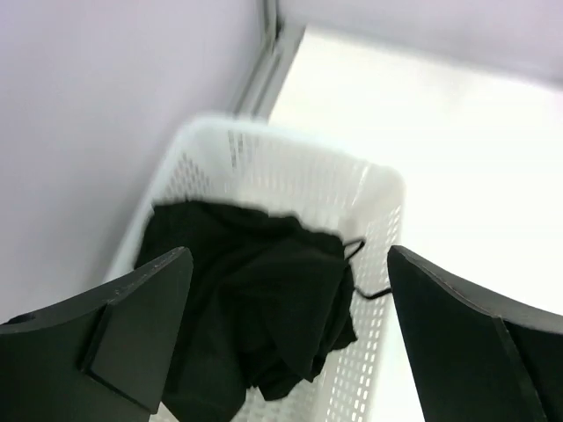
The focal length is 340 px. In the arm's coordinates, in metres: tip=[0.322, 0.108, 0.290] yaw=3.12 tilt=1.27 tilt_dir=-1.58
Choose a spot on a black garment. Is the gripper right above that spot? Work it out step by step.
Black garment: pixel (266, 314)
Where the gripper would land: (292, 298)
Gap right in the picture: about -0.022 m
Gap up in the picture: about -0.009 m
Picture right, in the arm's axes = (cos(yaw), sin(yaw)) = (cos(3.12), sin(3.12)) = (-1.000, 0.022)
Picture up, in the arm's axes = (-sin(yaw), cos(yaw)) = (-0.022, -1.000)
Move = gap right * picture right + gap up * picture up = -0.022 * (-1.000, 0.022) + (-0.009) * (-0.022, -1.000) = (0.022, 0.009) m
Target = tip + move = (0.322, 0.108) + (0.022, 0.009) = (0.344, 0.117) m
Distance to move = sqrt(0.022^2 + 0.009^2) = 0.024 m
Lined up (within 0.02 m)? 0.024 >= 0.02, so no
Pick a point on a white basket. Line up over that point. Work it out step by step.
White basket: pixel (252, 163)
Where the gripper would land: (292, 298)
Gap right in the picture: about -0.051 m
Gap up in the picture: about 0.176 m
Picture right, in the arm's axes = (cos(yaw), sin(yaw)) = (cos(3.12), sin(3.12)) = (-1.000, 0.022)
Picture up, in the arm's axes = (-sin(yaw), cos(yaw)) = (-0.022, -1.000)
Move = gap right * picture right + gap up * picture up = -0.051 * (-1.000, 0.022) + 0.176 * (-0.022, -1.000) = (0.047, -0.177) m
Target = tip + move = (0.322, 0.108) + (0.047, -0.177) = (0.369, -0.069) m
Distance to move = sqrt(0.047^2 + (-0.177)^2) = 0.183 m
Lined up before moving (within 0.02 m)? 0.183 >= 0.02, so no
